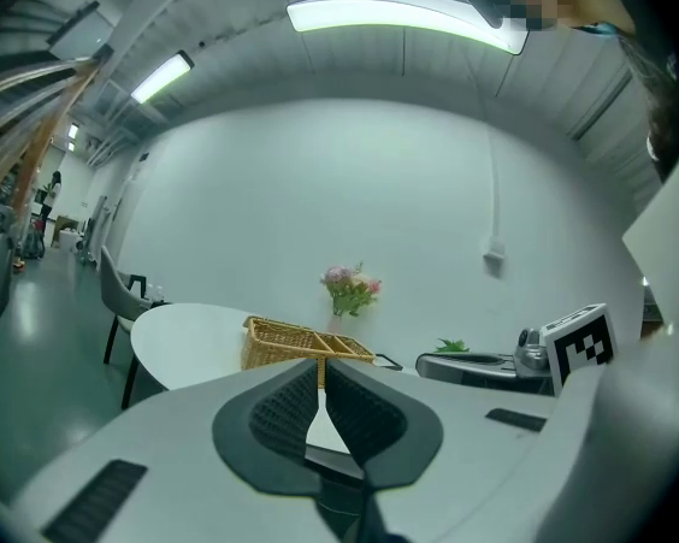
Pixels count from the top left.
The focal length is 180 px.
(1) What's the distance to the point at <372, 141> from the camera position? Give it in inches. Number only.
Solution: 34.5
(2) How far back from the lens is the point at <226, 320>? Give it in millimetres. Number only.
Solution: 545
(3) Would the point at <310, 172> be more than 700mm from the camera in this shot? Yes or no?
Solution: yes
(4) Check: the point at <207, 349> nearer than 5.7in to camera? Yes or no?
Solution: no
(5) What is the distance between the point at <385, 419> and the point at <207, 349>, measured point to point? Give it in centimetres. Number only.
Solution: 44.0
